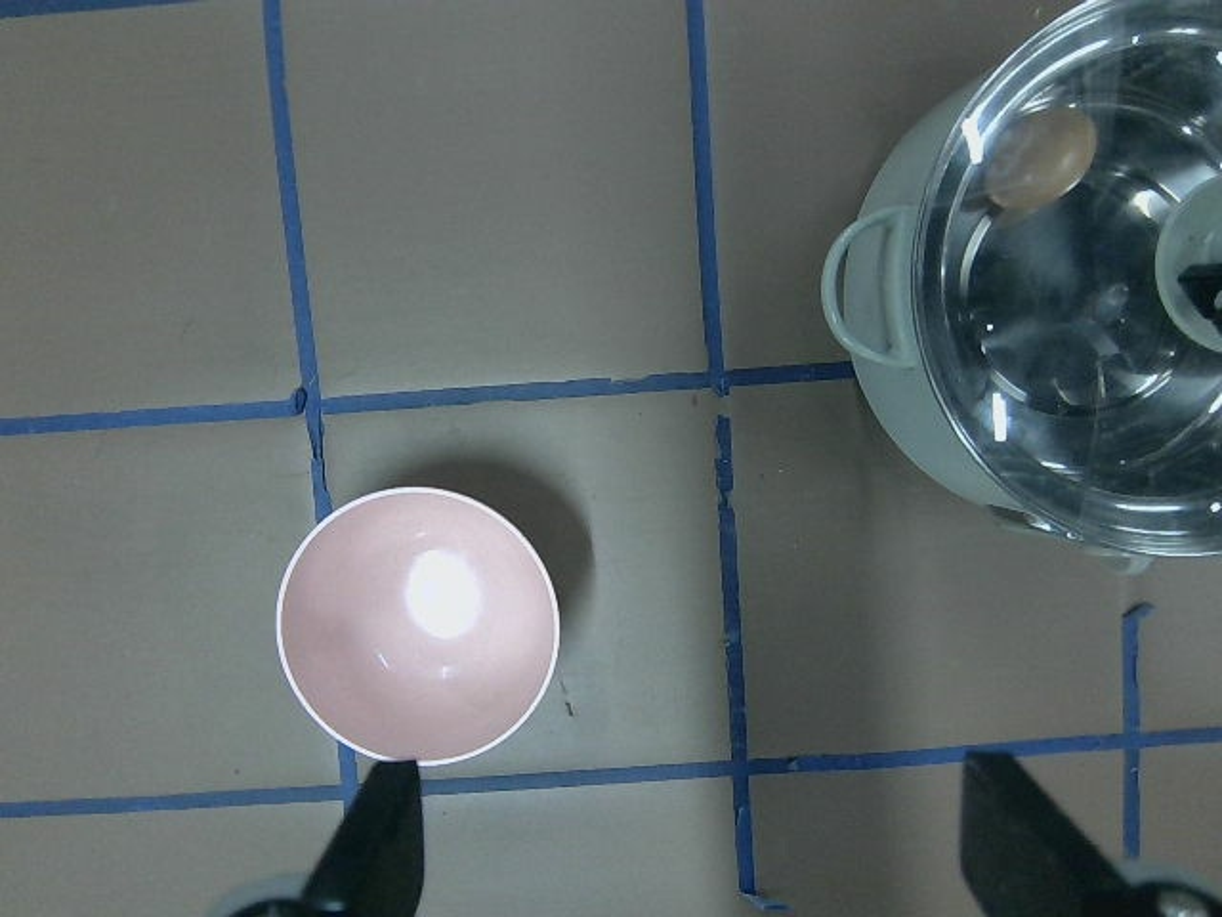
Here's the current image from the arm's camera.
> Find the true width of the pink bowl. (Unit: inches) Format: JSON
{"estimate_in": 5.8}
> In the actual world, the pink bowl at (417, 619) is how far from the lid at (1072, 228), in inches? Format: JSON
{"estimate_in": 16.8}
